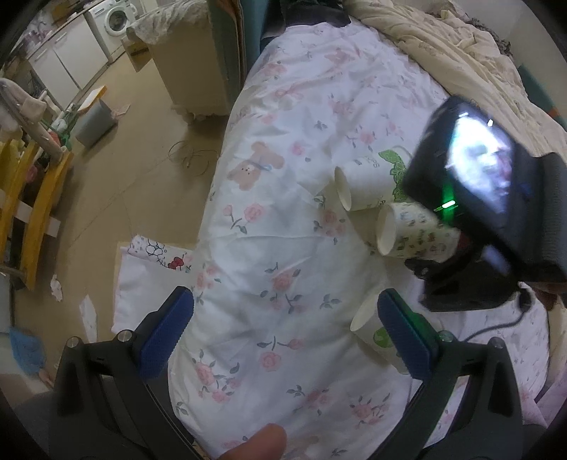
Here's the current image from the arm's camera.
> Estimate depth: point (403, 208). I need it in inches.
7.2
> Is point (403, 286) farther from the camera than point (122, 141), or is it the other way around?
point (122, 141)
> How far would I have to move to get from point (403, 208) to point (310, 403) in a straight line, in inches?
8.7
> Point (163, 137) — depth, in inches?
33.7
> In this picture, how far from the camera is point (310, 403), in inches?
6.8
> Checking: how far is point (400, 366) from my camera right now, in inches?
6.3
> Between point (310, 333) and point (122, 141), what's the distance, in inches?
49.0
